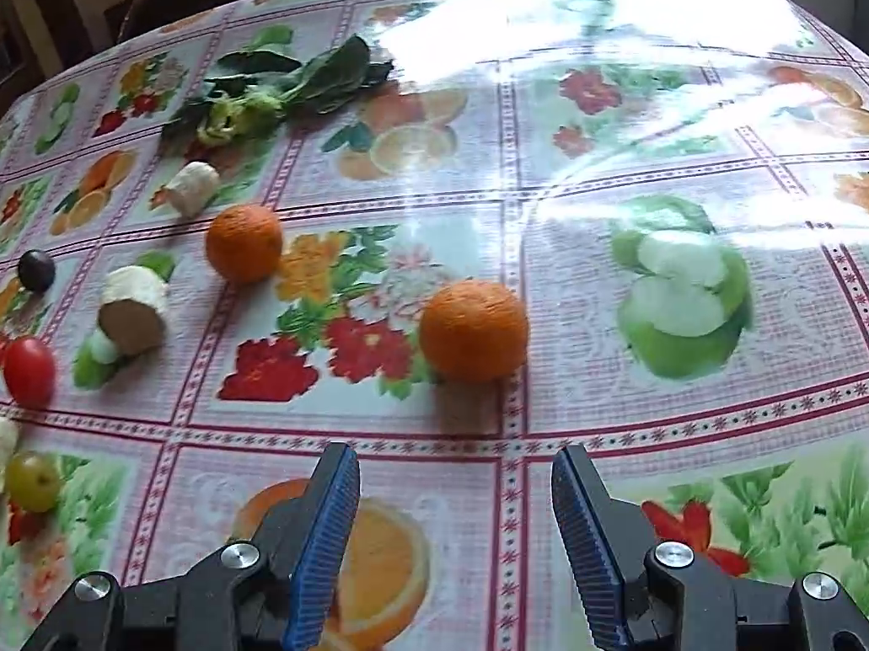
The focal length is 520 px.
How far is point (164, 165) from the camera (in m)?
0.310
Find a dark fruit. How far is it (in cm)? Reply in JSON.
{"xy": [38, 265], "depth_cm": 24.2}
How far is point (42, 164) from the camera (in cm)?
36.3
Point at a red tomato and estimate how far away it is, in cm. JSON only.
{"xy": [28, 360], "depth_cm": 18.1}
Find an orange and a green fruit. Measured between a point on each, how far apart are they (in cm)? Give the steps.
Orange: at (473, 326), depth ≈ 15.5 cm
Green fruit: at (33, 478), depth ≈ 14.6 cm
Offset across the image ≈ 17.8 cm
Depth offset = 15.5 − 14.6 = 0.9 cm
Straight-line distance = √(offset across the image² + depth offset²) = √(17.8² + 0.9²) = 17.8 cm
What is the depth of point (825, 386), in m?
0.126
